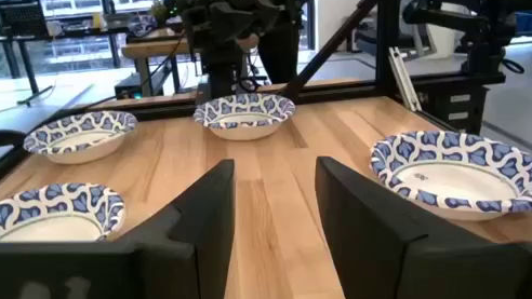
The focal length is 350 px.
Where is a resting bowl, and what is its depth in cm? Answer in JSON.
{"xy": [92, 126], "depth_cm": 68.3}
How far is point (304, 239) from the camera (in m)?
0.363
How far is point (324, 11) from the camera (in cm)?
503.9
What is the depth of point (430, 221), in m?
0.065
